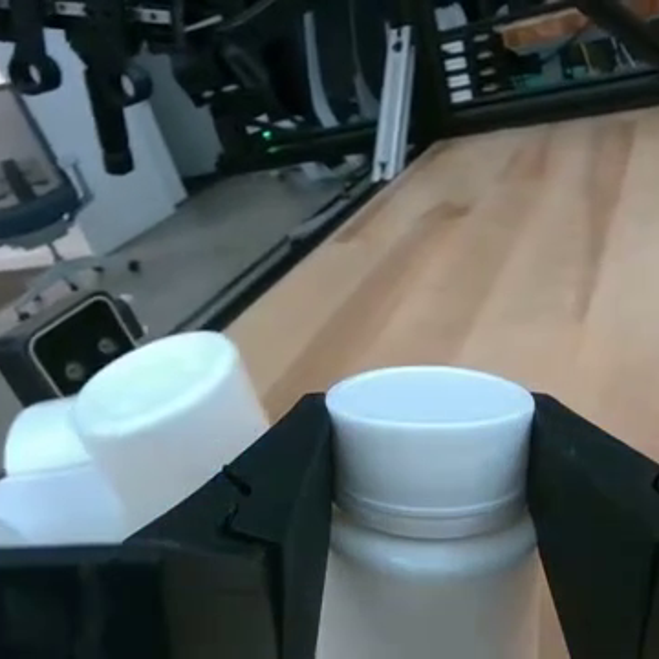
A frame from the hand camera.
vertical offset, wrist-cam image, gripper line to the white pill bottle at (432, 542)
Down: 7 mm.
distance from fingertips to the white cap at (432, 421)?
22 mm.
